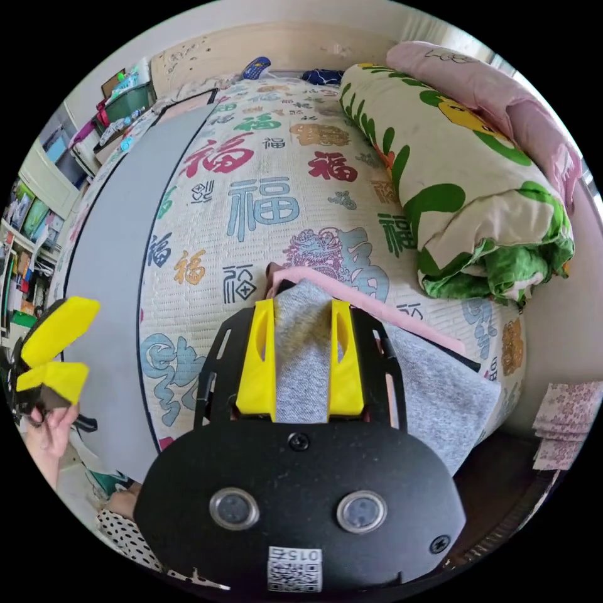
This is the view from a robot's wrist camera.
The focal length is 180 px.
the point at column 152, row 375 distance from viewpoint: 9.6 inches
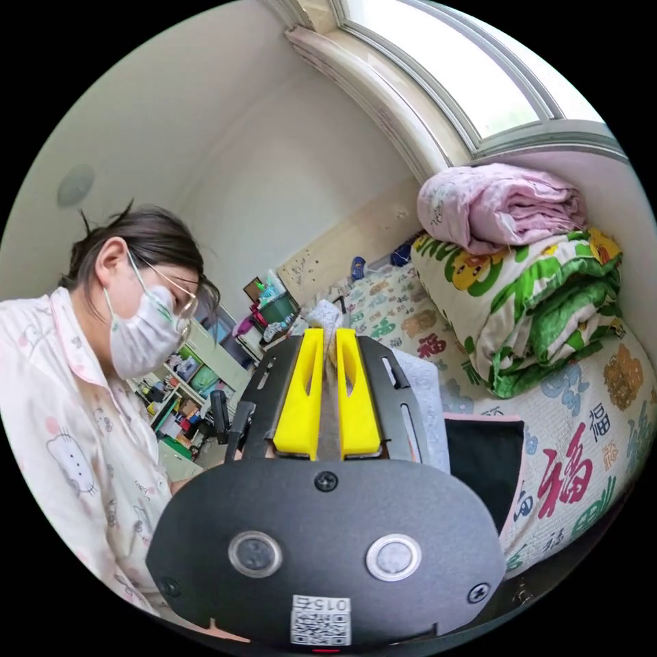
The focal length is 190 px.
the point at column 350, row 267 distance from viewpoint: 84.0 inches
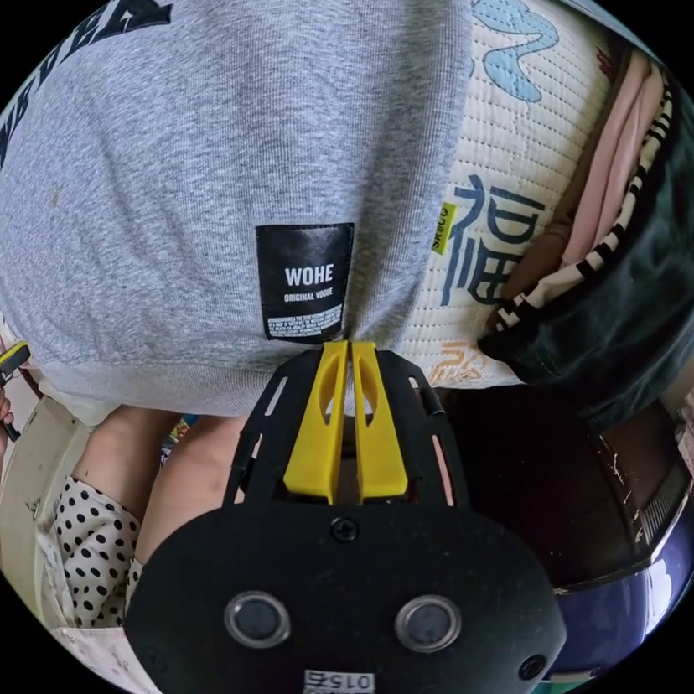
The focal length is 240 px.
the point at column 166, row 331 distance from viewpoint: 5.6 inches
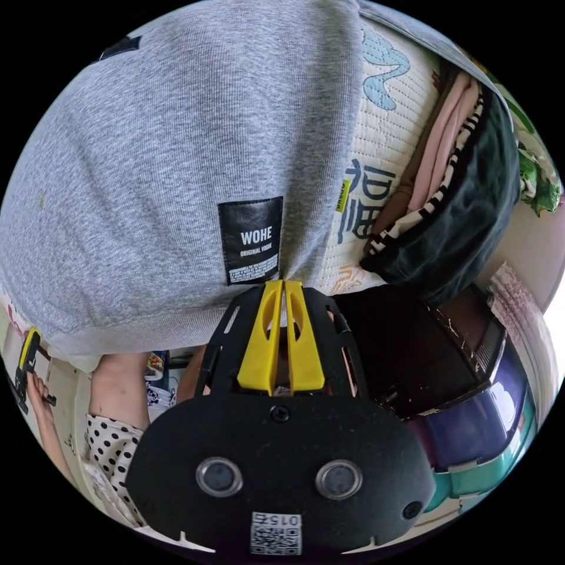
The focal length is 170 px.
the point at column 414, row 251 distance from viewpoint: 6.2 inches
